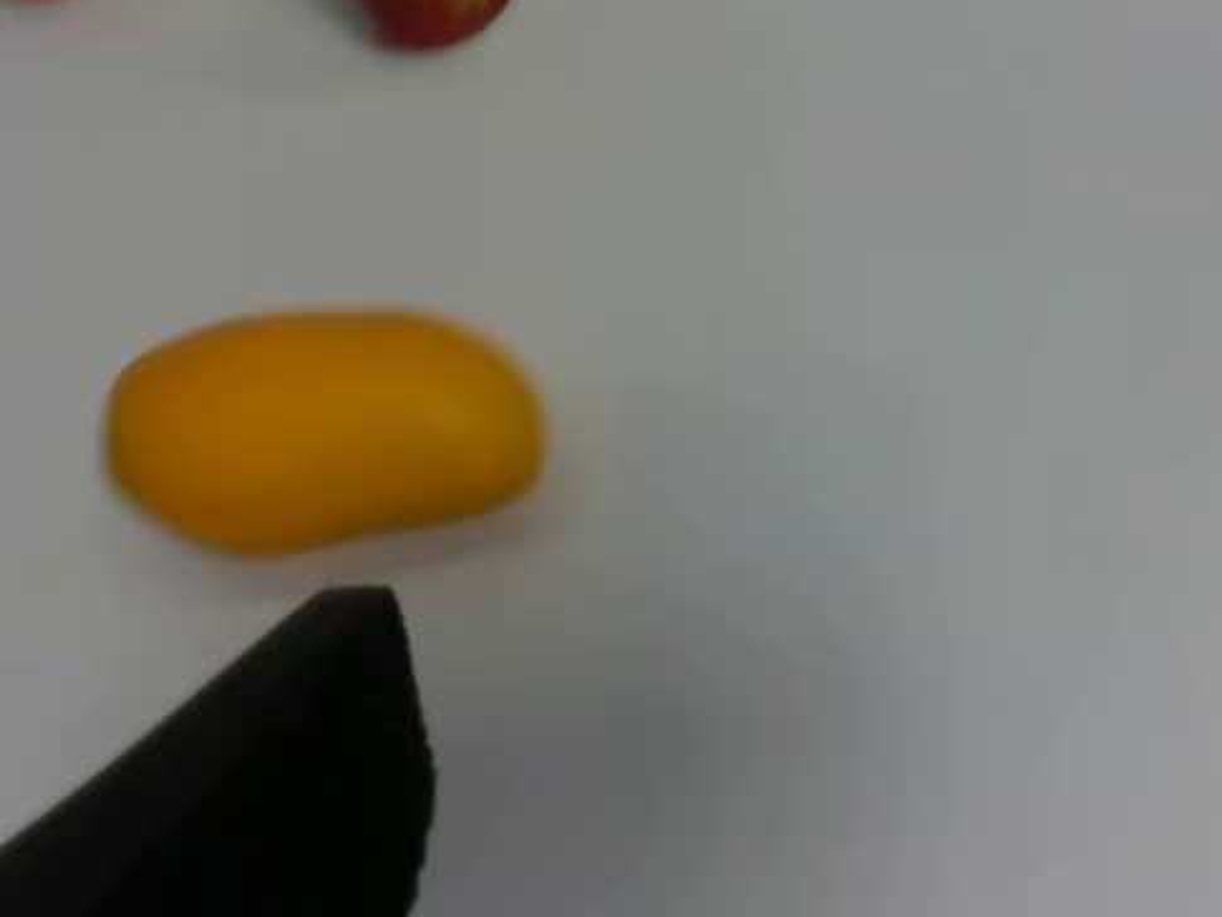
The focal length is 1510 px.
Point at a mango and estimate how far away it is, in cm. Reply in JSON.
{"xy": [323, 424], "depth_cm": 37.7}
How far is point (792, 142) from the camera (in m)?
0.454
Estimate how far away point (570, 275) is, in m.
0.444
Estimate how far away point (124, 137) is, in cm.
49.4
